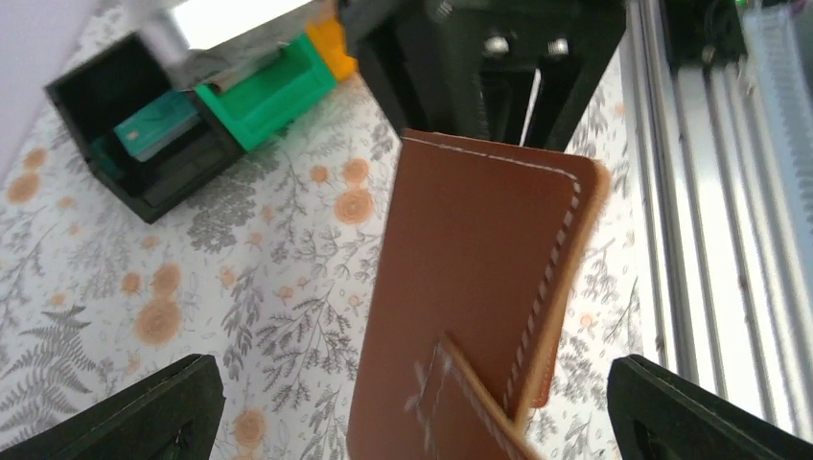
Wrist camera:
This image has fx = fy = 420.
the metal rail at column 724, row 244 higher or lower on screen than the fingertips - Higher.
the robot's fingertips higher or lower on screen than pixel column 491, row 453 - Higher.
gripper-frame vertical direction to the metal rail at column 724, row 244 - Down.
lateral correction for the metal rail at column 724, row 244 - Right by 0.268 m.
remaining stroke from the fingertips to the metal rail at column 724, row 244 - 0.248 m.
